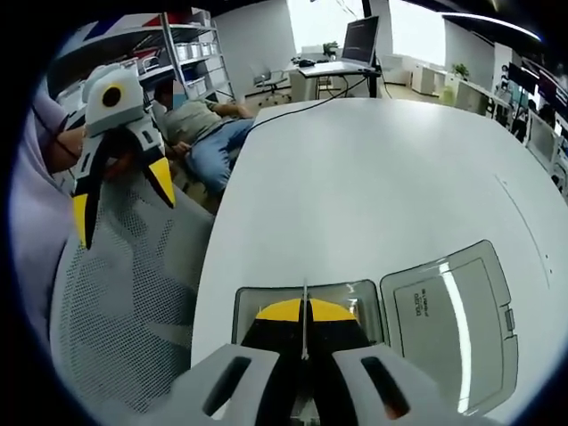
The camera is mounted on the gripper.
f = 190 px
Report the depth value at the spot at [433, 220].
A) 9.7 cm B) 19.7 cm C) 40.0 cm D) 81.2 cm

B) 19.7 cm

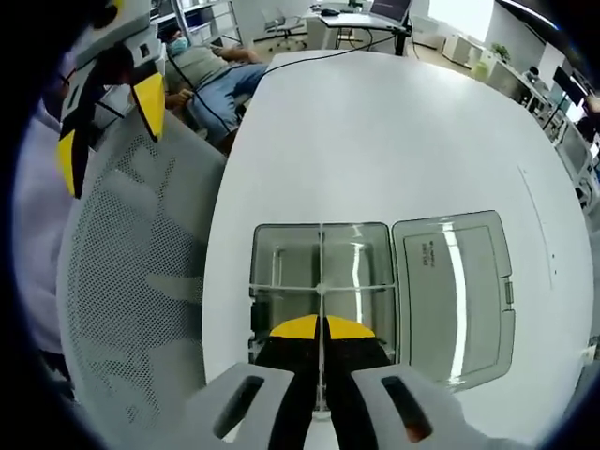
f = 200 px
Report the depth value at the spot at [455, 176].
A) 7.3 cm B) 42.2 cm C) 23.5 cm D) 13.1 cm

C) 23.5 cm

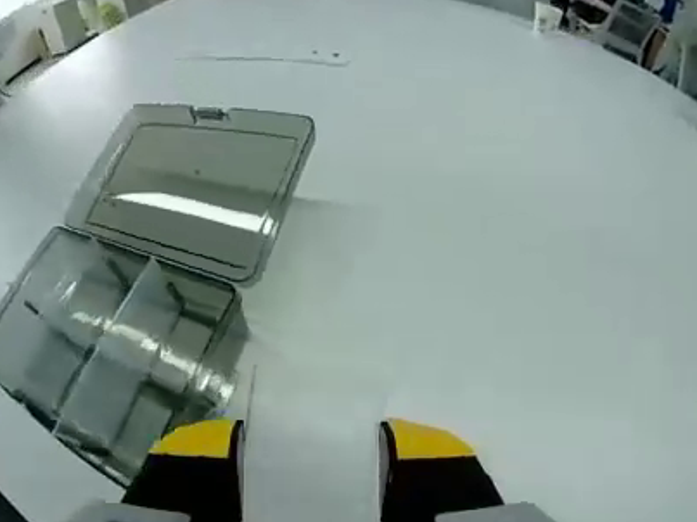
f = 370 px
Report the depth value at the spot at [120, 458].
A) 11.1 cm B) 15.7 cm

B) 15.7 cm

